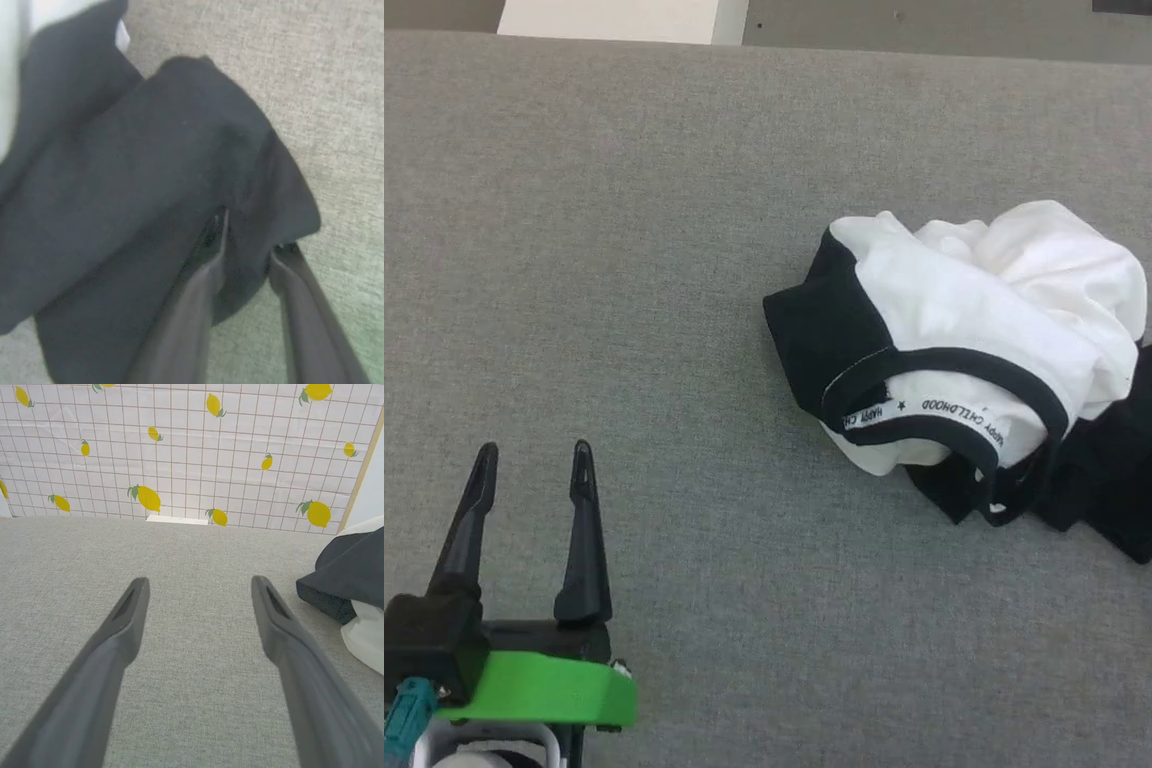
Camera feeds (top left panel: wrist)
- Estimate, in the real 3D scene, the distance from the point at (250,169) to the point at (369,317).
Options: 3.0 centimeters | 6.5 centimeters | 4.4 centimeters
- 6.5 centimeters
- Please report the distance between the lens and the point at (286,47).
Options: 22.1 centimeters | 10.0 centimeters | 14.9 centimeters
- 10.0 centimeters
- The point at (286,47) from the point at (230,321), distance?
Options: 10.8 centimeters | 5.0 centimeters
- 10.8 centimeters
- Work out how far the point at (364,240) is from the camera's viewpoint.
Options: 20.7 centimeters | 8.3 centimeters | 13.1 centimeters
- 8.3 centimeters
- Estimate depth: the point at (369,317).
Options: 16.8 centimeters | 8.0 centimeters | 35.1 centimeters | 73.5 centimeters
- 8.0 centimeters
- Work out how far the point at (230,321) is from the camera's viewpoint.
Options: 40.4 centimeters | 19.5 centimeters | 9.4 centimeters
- 9.4 centimeters
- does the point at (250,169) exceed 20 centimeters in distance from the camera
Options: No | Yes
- No
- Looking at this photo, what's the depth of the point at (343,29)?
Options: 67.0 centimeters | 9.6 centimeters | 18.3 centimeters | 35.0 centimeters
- 9.6 centimeters
